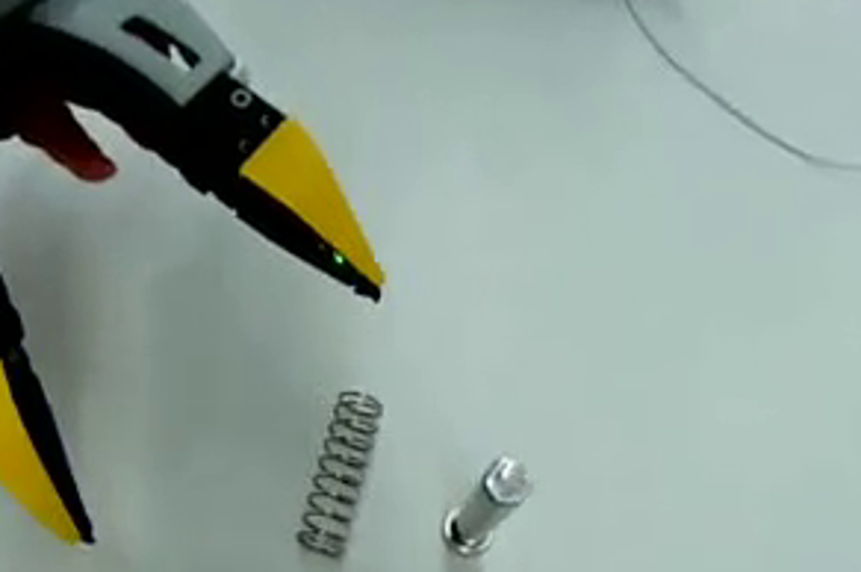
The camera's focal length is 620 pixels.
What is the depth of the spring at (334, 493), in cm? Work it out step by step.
True size: about 5.3 cm
Opposite edges: (318, 552), (362, 393)
Apparent size = sqrt((362 - 318)^2 + (552 - 393)^2) = 165 px
Depth = focal length * true size / apparent size = 620 * 5.3 / 165 = 19.9 cm
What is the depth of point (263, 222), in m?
0.159
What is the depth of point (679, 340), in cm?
24.0
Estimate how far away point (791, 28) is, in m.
0.408
